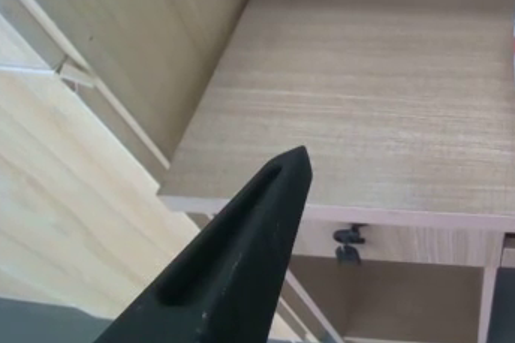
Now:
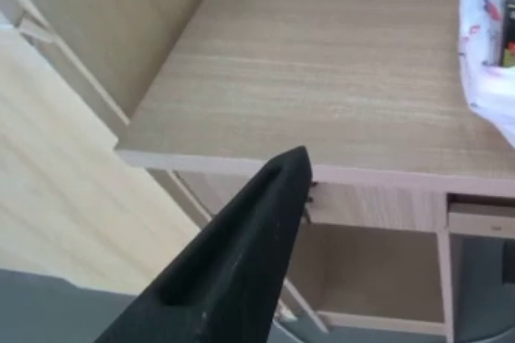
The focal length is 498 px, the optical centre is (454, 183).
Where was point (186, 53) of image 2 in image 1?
[224, 86]
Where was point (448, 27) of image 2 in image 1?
[498, 54]
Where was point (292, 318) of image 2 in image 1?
[316, 342]
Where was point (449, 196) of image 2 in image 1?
[508, 235]
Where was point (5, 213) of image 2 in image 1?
[24, 250]
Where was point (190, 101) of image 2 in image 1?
[234, 139]
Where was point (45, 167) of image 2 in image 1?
[73, 206]
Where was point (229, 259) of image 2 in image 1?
on the gripper
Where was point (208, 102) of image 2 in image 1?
[253, 141]
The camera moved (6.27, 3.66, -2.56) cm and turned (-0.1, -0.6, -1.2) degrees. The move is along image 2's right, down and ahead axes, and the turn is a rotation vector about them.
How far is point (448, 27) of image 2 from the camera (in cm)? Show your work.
In image 1: (498, 54)
Lens distortion: small
Corrected for the turn = (498, 54) rotated by (0.1, 0.6, 1.2) degrees = (506, 54)
Disparity in x = 506 - 448 = 58 px
Pixels from centre = 506 - 454 = 52 px
Depth = (focal length * move right - pixels from centre * move ahead) / disparity = (498 * 6.27 - 52 * (-2.56)) / 58 = (3122.46 - (-133.12)) / 58 = 3255.58 / 58 = 56.1 cm
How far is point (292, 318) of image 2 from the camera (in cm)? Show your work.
In image 1: (316, 342)
Lens distortion: small
Corrected for the turn = (316, 342) rotated by (0.1, 0.6, 1.2) degrees = (318, 338)
Disparity in x = 318 - 292 = 26 px
Pixels from centre = 318 - 454 = -136 px
Depth = (focal length * move right - pixels from centre * move ahead) / disparity = (498 * 6.27 - (-136) * (-2.56)) / 26 = (3122.46 - 348.16) / 26 = 2774.3 / 26 = 106.7 cm
